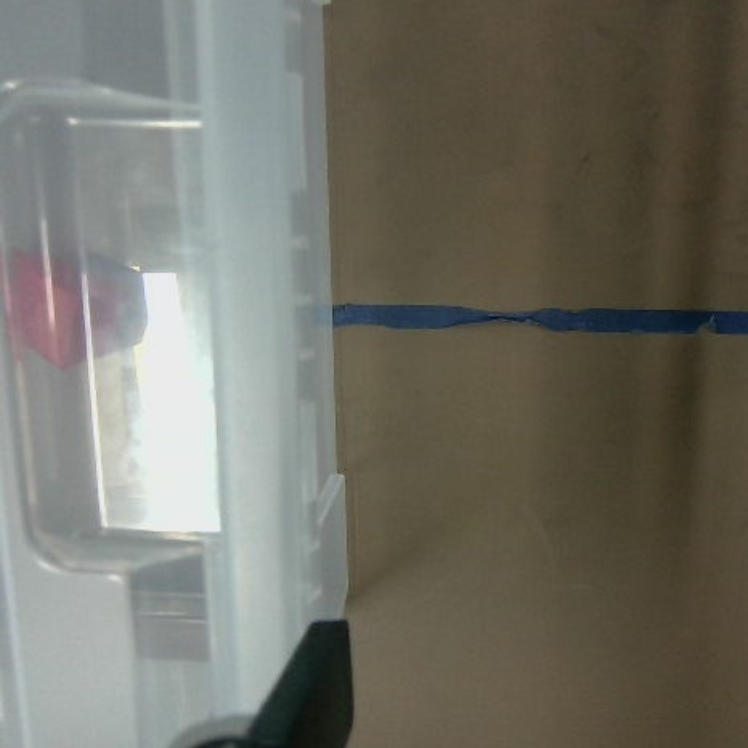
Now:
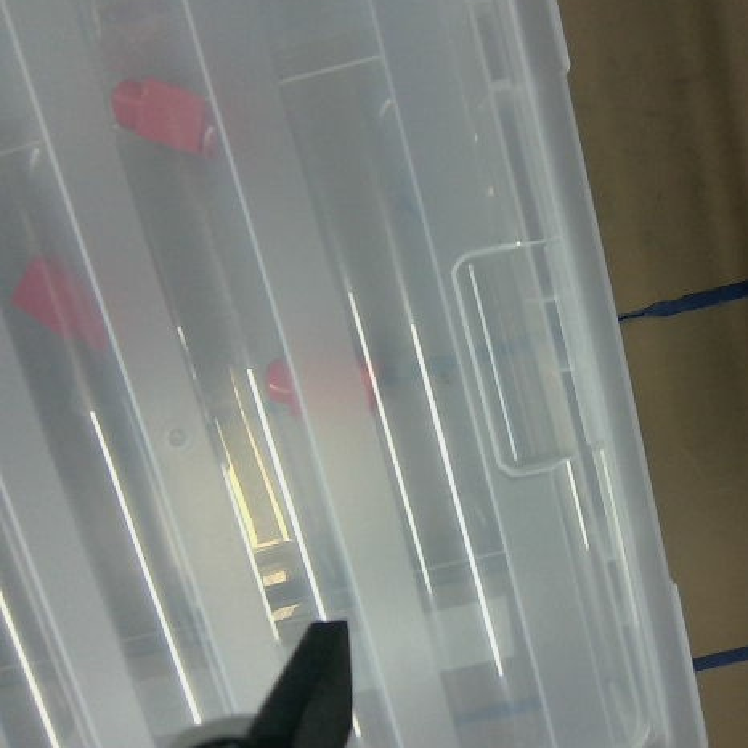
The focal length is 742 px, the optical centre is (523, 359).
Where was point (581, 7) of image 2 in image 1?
out of view
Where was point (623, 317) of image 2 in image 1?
[492, 316]
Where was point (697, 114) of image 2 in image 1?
[669, 52]
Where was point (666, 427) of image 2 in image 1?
[519, 484]
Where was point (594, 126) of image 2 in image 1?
[518, 28]
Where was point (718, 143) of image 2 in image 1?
[688, 103]
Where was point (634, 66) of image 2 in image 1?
out of view
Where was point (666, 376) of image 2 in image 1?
[536, 414]
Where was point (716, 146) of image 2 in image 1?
[685, 107]
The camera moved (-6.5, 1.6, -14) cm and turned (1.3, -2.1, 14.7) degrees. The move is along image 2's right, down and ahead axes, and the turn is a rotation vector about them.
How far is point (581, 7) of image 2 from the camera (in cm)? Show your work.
Same point in image 1: out of view, so can't triangulate
Depth ≈ 42.2 cm
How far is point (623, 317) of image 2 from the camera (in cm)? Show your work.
Same point in image 1: (492, 316)
Lens distortion: small
Without the rotation = (492, 316) rotated by (-1.3, 2.1, -14.7) degrees = (511, 339)
Shift in x = 511 − 623 = -112 px
Pixels from centre = 511 − 523 = -12 px
Depth = (focal length × move right − pixels from centre × move ahead) ÷ shift = (742 × (-6.5) − (-12) × (-14)) ÷ (-112) = (-4823 − 168) ÷ (-112) = -4991 ÷ (-112) = 44.6 cm
